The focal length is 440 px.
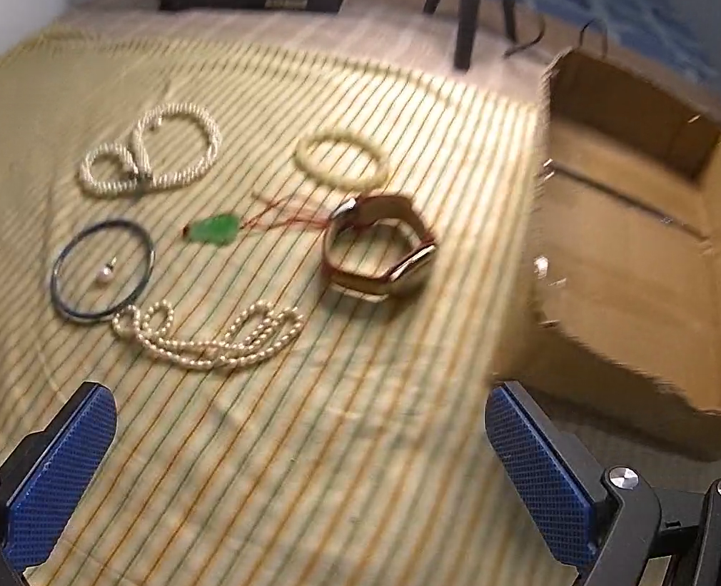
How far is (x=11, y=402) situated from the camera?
0.177m

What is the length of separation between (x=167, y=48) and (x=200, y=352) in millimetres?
324

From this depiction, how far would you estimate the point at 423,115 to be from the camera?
0.308 m

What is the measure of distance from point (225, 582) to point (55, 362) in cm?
14.5

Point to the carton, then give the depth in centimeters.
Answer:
(659, 240), 25.7 centimeters

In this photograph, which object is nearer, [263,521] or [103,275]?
[263,521]

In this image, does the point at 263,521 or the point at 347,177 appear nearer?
the point at 263,521

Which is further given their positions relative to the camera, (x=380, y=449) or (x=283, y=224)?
(x=283, y=224)

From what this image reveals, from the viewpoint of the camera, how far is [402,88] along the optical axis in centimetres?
32.4

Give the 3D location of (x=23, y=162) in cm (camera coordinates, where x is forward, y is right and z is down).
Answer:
(26.6, -27.0, -10.2)

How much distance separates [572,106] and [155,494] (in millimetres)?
390

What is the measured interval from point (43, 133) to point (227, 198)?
0.655ft

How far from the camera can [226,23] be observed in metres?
0.391

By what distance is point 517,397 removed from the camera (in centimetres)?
10.3

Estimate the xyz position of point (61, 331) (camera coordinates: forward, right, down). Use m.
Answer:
(0.204, -0.165, 0.025)

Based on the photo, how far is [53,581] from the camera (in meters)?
0.135

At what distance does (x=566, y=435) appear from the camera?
0.087 metres

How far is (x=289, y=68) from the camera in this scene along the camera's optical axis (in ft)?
1.085
